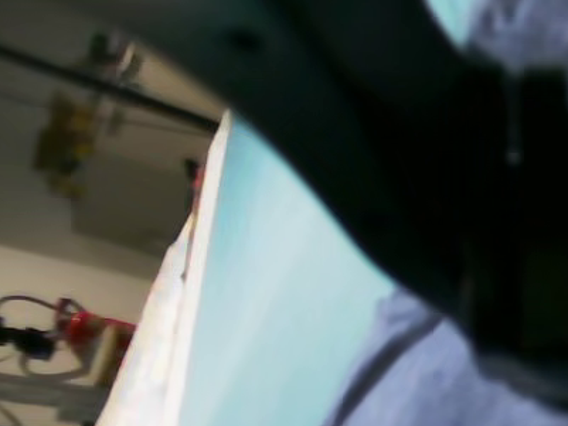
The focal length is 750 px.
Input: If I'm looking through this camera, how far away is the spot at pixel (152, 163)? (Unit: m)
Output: 3.924m
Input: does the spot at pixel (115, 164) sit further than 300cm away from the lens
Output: yes
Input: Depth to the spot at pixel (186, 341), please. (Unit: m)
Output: 0.810m
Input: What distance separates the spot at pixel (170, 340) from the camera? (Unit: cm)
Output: 94.6cm
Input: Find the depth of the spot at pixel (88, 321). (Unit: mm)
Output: 3469mm
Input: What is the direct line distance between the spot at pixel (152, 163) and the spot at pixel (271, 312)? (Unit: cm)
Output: 348.2cm
